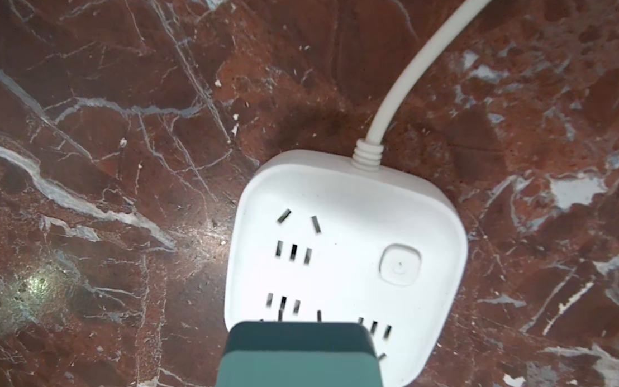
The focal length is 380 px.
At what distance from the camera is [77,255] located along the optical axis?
0.696 feet

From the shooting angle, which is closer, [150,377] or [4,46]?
[4,46]

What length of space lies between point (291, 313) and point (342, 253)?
37mm

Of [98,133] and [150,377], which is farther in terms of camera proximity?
[150,377]

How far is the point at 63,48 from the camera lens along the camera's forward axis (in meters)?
0.18

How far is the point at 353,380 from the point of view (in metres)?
0.09

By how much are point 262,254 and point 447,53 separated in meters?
0.11

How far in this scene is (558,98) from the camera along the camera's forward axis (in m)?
0.16

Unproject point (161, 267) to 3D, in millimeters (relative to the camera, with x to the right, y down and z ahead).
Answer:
(-84, 40, 207)

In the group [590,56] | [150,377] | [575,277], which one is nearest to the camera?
[590,56]

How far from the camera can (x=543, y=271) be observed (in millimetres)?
181

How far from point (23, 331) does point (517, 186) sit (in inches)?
11.84

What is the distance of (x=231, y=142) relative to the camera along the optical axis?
0.18 metres

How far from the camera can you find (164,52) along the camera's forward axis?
0.570 ft

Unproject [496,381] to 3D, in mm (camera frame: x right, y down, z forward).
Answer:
(100, 95, 201)

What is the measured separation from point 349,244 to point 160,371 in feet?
0.52

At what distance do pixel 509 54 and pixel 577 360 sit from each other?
0.480 ft

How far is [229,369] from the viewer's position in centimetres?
8.6

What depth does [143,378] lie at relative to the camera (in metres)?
0.23

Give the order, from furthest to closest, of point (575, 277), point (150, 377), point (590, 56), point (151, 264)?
point (150, 377) > point (151, 264) > point (575, 277) > point (590, 56)

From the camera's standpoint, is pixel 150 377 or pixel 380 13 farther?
pixel 150 377

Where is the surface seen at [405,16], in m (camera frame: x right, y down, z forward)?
(0.038, -0.065, 0.159)

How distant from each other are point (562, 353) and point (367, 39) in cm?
17.3
